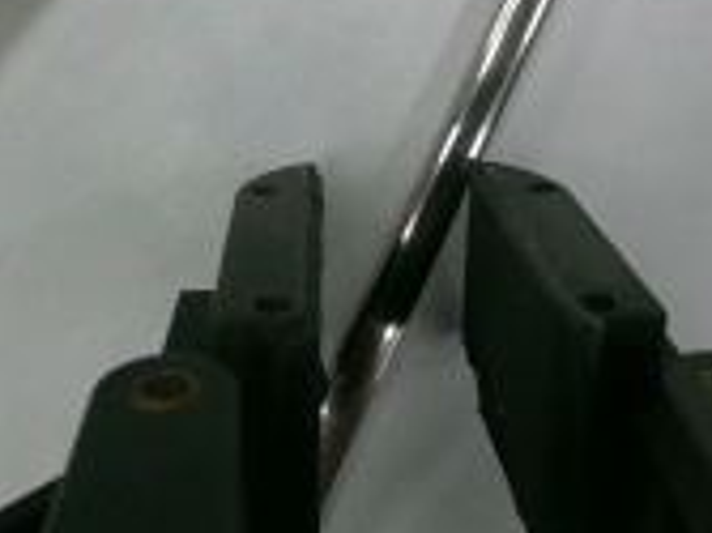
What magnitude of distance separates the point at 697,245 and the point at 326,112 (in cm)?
4.8

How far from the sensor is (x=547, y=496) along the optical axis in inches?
3.08

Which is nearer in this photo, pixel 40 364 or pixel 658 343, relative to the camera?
pixel 658 343

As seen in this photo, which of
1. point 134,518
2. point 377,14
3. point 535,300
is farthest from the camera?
point 377,14

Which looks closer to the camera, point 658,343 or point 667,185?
point 658,343

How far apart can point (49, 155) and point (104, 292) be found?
0.018 metres

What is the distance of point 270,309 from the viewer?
2.92 inches

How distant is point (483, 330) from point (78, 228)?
0.051m

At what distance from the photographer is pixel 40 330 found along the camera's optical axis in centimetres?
11.4

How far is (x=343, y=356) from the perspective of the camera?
115 mm

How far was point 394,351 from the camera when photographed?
11.5cm

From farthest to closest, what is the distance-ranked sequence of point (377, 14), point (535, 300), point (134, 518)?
point (377, 14), point (535, 300), point (134, 518)

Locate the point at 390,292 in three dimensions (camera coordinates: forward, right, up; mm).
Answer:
(114, 4, -3)

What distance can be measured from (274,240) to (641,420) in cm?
3.3

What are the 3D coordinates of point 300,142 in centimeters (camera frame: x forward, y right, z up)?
(11.0, -0.7, 1.5)

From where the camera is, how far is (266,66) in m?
0.109

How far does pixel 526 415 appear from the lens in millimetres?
82

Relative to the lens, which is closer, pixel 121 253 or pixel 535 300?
pixel 535 300

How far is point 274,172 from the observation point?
0.358 feet

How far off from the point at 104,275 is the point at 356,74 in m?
0.039

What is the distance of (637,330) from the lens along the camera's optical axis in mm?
71

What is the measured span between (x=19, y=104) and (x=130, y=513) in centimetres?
6.8

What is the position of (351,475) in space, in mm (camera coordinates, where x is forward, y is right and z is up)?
(118, -1, -26)
